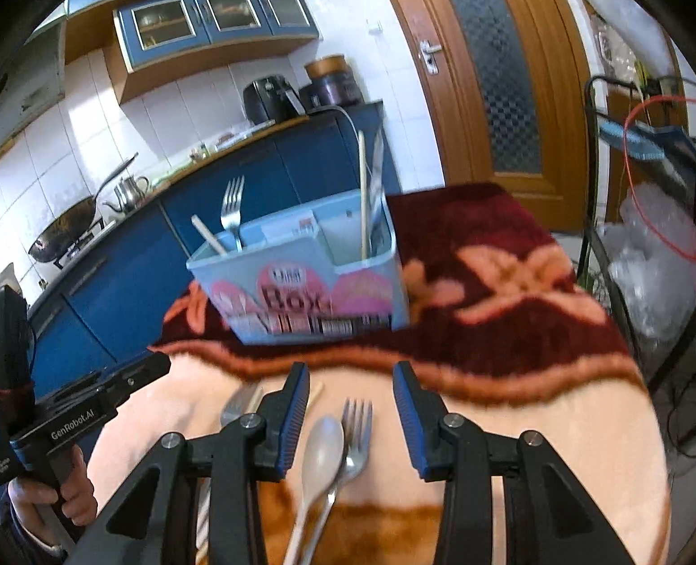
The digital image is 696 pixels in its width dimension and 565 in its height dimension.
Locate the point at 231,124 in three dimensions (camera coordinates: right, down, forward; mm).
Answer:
(-602, -838, 1178)

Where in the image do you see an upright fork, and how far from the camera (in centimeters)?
(232, 208), 25.9 centimeters

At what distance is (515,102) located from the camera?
0.87 metres

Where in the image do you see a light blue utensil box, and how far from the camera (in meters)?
[304, 280], 0.212 meters

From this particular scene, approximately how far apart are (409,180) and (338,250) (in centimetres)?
146.0

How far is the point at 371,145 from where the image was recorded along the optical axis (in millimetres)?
1310

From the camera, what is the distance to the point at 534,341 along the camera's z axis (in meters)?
0.17

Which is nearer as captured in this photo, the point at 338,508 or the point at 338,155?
the point at 338,508

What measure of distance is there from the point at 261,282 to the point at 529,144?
53.05 inches

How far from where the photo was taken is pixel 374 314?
229 millimetres

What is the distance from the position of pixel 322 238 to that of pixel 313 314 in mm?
70

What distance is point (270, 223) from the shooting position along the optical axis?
0.26 meters

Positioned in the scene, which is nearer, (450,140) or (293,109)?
(293,109)

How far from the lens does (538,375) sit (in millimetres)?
149

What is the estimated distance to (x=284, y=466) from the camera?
6.6cm

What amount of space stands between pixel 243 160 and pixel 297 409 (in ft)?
2.94

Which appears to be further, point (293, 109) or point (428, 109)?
point (428, 109)

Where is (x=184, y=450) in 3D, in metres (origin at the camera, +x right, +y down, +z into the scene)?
(-0.049, 0.049, 0.060)

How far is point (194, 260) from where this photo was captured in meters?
0.24
